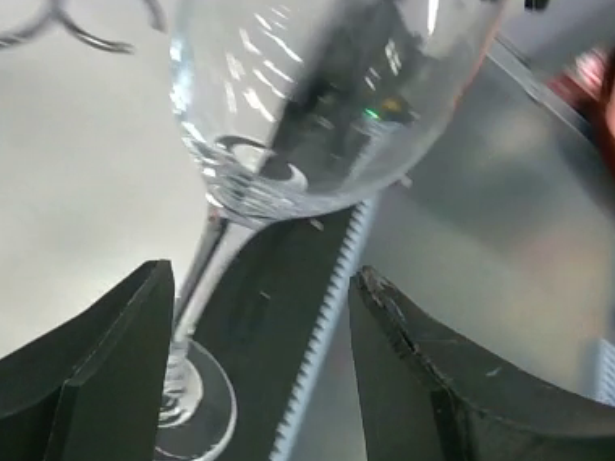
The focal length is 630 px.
[request] i need the depth for the surface at (49, 29)
Use meters.
[reply] ~0.502 m.
[request] Compute the depth of the surface at (499, 384) in camera coordinates. Use meters.
[reply] ~0.083 m.
[request] Can you tell how much farther the camera is from the surface at (298, 338) than from the surface at (135, 427)? Use meters.
[reply] ~0.428 m.
[request] How far into the scene is the surface at (568, 175), counting from the camera? Use meters.
[reply] ~0.850 m.
[request] Depth reading at the surface at (25, 387)? Use meters.
[reply] ~0.076 m.
[request] The surface at (25, 387) from the surface at (298, 338), distance? Use meters.
[reply] ~0.468 m.
[request] Camera distance of the surface at (148, 245)? Use meters.
[reply] ~0.493 m.
